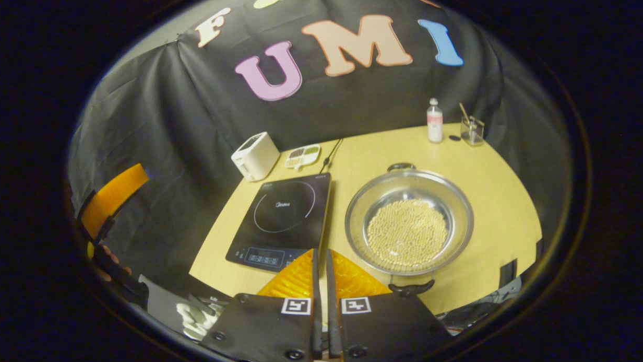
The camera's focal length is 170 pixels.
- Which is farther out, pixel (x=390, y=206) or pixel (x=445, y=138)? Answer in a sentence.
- Of pixel (x=390, y=206) and pixel (x=445, y=138), the one sitting further away is pixel (x=445, y=138).
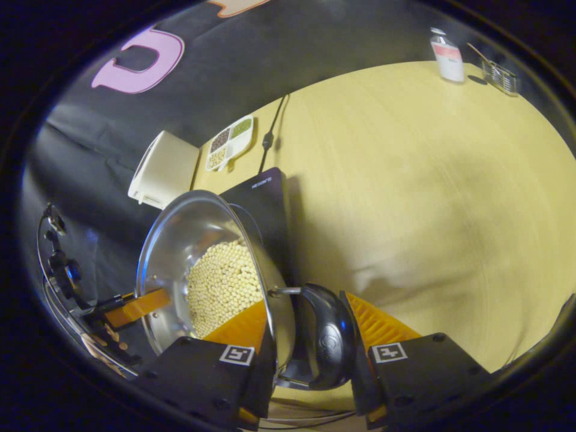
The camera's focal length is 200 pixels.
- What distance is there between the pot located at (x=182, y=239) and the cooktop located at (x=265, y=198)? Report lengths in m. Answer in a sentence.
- The real-world distance between the pot located at (x=182, y=239) and the cooktop located at (x=265, y=198) is approximately 0.147 m.
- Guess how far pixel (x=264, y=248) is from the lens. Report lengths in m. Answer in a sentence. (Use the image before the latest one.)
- In camera coordinates, pixel (x=264, y=248) has a depth of 0.353 m.
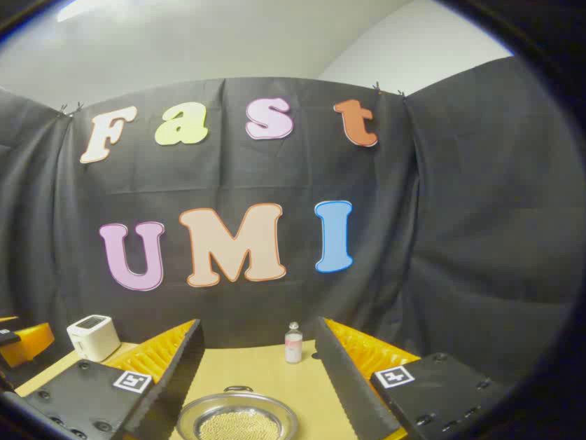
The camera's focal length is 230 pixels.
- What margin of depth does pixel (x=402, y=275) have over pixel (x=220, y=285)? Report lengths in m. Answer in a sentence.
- Depth-wise, pixel (x=402, y=275) exceeds pixel (x=220, y=285) by 0.175 m.
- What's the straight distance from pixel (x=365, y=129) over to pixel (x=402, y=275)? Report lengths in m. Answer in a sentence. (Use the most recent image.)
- The real-world distance between pixel (x=365, y=129) and pixel (x=402, y=275) is approximately 0.791 m.
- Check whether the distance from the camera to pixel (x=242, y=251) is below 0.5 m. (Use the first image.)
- yes
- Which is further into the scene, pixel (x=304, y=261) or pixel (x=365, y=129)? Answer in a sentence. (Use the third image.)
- Between pixel (x=304, y=261) and pixel (x=365, y=129), the one lying at greater depth is pixel (x=365, y=129).
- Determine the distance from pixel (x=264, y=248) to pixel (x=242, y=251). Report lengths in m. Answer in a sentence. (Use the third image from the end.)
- Pixel (x=264, y=248) and pixel (x=242, y=251) are 0.069 m apart.
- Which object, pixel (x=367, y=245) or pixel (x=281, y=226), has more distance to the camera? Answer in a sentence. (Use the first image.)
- Of the pair pixel (x=367, y=245) and pixel (x=281, y=226), the one farther out is pixel (x=281, y=226).
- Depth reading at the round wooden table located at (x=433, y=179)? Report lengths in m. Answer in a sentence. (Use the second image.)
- The round wooden table located at (x=433, y=179) is at a depth of 0.189 m.
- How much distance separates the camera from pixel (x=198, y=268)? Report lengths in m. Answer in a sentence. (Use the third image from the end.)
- The image puts pixel (x=198, y=268) at a depth of 0.400 m.
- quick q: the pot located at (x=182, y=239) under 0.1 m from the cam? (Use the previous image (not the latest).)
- no
